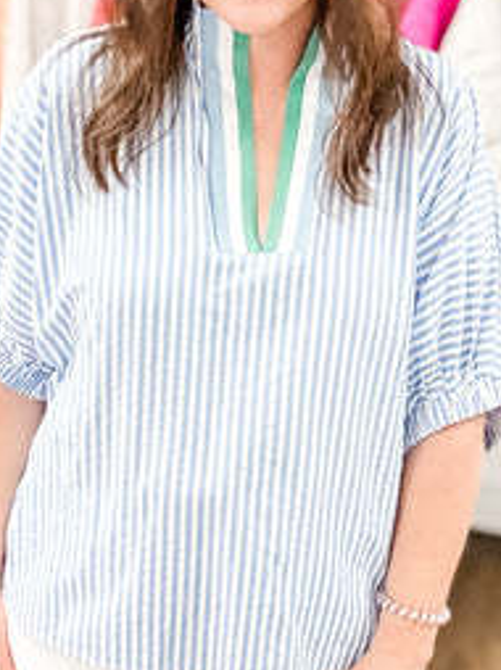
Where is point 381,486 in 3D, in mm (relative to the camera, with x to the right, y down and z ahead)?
(95, 111, 1009)

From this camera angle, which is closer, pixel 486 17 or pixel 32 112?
pixel 32 112

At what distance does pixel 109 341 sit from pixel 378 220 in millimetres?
204

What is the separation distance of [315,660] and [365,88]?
0.42 m

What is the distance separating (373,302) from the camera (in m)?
0.95

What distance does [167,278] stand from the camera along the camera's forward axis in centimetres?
94

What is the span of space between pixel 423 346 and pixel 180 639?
277mm

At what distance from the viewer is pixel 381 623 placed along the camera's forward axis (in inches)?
41.0

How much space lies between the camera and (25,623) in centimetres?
107

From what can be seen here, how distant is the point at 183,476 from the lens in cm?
97

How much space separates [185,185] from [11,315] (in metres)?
0.18

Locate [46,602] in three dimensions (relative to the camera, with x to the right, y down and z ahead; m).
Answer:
(-0.15, 0.20, 1.04)

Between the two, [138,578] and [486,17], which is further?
[486,17]

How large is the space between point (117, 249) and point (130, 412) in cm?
12

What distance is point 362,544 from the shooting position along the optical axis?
1017 mm

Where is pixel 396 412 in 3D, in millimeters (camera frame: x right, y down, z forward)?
(104, 56, 991)

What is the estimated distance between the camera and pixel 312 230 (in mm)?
946

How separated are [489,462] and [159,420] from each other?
5.77ft

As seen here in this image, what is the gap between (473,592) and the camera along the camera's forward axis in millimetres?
2557

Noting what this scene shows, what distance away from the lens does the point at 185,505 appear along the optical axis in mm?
979

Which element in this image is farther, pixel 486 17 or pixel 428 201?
pixel 486 17
